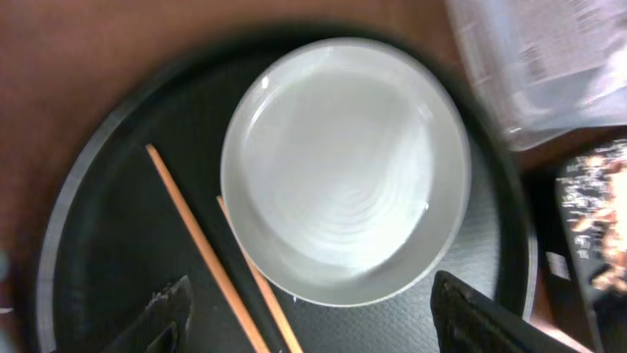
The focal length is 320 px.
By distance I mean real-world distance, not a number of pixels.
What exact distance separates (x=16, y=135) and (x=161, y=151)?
84mm

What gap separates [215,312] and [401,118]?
0.201 m

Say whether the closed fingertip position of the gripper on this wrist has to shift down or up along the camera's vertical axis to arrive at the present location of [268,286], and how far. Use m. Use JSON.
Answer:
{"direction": "down", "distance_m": 0.045}

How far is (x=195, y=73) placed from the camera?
21.1 cm

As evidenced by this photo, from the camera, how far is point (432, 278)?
26.6cm

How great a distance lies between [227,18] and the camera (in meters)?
0.225

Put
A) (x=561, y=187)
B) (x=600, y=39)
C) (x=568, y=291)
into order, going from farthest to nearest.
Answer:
(x=561, y=187)
(x=568, y=291)
(x=600, y=39)

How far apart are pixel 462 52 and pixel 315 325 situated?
25.7 centimetres

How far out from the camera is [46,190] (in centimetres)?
19.6

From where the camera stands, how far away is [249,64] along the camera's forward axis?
0.734ft

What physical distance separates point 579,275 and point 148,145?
346mm

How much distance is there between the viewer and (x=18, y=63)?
19.4 centimetres

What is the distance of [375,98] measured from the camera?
248mm

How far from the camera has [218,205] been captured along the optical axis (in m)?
0.220

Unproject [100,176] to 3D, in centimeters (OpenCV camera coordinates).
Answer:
(-13.4, 0.0, 19.8)

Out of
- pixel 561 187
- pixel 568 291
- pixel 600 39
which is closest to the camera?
pixel 600 39

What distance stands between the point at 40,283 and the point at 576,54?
0.367 metres

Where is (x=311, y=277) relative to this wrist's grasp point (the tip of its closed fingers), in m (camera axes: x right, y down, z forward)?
(-0.001, 0.039, 0.137)

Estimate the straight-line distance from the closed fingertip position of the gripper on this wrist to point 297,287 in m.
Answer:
0.133

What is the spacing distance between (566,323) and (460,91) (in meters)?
0.234

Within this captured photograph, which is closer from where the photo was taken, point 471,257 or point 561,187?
point 471,257

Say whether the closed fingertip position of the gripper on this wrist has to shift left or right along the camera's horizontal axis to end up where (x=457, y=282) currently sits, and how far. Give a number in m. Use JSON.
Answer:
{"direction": "right", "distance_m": 0.038}

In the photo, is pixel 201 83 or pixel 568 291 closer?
pixel 201 83

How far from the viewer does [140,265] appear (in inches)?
8.18

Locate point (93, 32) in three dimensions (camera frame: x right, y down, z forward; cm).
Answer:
(-14.3, -9.3, 20.4)

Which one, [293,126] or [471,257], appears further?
[471,257]

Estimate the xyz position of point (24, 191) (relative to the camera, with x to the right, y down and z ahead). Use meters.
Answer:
(-0.178, 0.009, 0.194)
